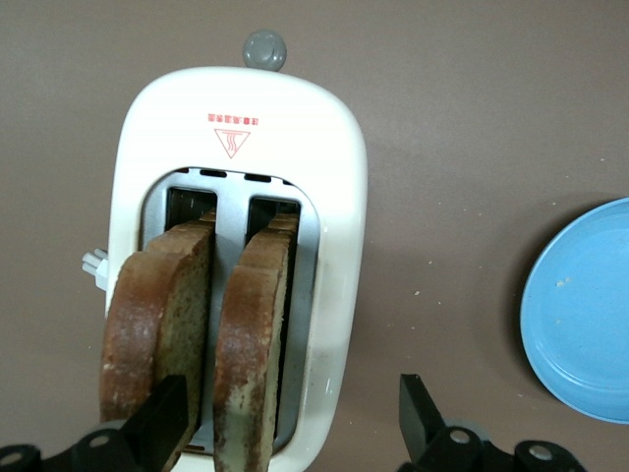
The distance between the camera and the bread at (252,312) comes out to 13 cm.
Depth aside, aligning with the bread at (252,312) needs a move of 1 cm left and 4 cm up.
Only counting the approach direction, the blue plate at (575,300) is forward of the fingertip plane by 17 cm.
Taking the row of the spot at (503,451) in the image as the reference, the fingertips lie above it.
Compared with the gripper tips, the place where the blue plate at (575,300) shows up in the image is higher.
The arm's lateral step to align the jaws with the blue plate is 24 cm right.
